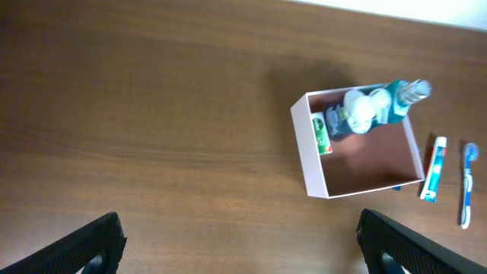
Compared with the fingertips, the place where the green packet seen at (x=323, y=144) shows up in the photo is higher.
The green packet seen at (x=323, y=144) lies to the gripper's right.
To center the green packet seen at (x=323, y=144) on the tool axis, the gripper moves 0.161 meters right and 0.164 meters down.
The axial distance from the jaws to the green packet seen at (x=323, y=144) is 0.377 meters.
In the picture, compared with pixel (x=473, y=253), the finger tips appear higher.
